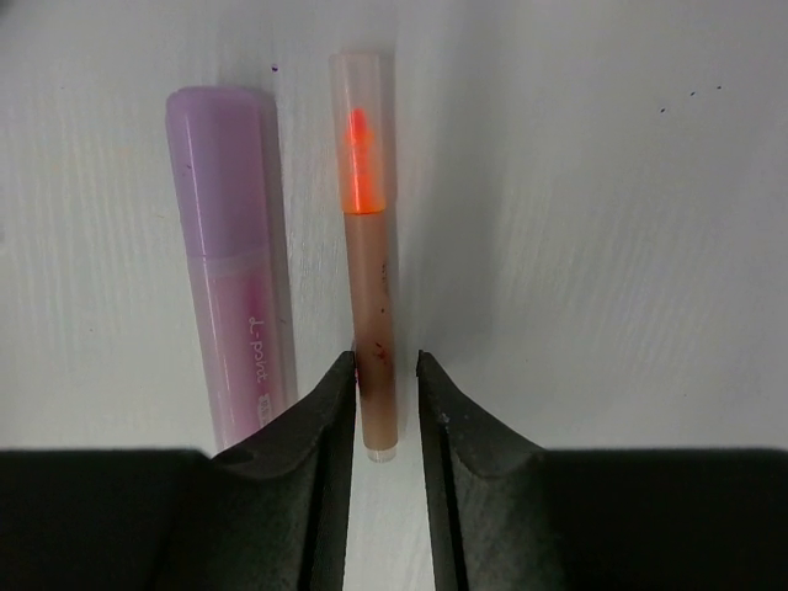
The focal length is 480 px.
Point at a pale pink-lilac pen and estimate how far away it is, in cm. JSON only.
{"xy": [214, 123], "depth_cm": 11.6}
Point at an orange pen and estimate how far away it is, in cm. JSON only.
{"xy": [353, 70], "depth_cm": 12.3}
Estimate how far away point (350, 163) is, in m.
0.13
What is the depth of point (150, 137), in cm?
13.3
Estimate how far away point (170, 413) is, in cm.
16.5
